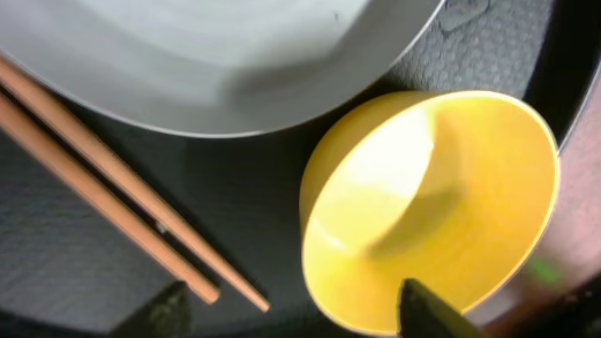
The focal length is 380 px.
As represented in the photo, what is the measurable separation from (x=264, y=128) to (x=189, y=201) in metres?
0.055

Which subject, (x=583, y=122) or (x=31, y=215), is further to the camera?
(x=583, y=122)

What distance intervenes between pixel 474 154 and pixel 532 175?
2.8cm

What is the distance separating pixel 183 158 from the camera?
166 millimetres

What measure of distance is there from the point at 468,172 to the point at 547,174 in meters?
0.039

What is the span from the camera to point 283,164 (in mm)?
181

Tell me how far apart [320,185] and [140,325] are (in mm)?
86

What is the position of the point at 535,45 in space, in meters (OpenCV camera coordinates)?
(0.120, -0.063, 0.191)

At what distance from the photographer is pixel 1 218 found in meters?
0.156

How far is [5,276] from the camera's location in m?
0.167

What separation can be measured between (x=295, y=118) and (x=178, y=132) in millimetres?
47

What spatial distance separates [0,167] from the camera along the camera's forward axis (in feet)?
0.482

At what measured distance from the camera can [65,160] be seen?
0.485ft

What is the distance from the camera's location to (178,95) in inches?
5.83

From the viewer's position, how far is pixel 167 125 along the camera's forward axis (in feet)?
0.457

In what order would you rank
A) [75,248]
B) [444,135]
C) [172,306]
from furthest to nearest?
1. [444,135]
2. [75,248]
3. [172,306]

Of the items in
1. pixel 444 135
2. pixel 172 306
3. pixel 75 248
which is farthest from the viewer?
pixel 444 135

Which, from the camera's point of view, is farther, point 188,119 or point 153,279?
point 153,279

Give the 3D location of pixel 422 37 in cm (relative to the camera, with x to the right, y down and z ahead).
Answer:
(5.6, -6.1, 17.2)

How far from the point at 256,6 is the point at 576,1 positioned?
0.154 meters

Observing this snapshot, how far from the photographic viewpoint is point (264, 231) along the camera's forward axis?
19.4 centimetres

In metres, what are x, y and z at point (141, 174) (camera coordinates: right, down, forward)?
(-0.070, 0.003, 0.164)
